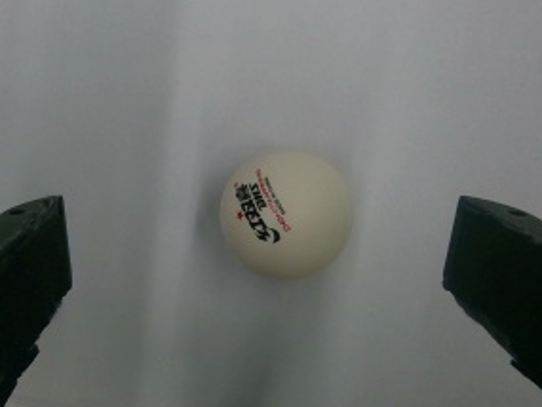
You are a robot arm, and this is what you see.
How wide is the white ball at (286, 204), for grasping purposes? 3.8 centimetres
